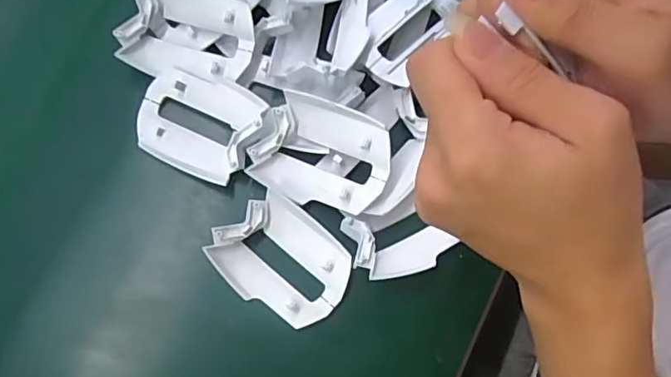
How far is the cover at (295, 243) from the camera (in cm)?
32.4
